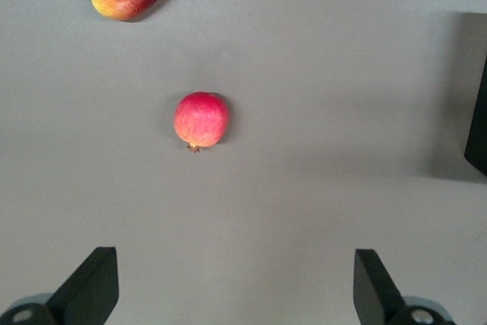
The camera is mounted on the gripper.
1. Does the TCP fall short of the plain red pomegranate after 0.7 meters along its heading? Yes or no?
no
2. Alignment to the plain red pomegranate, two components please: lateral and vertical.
left by 0.073 meters and up by 0.033 meters
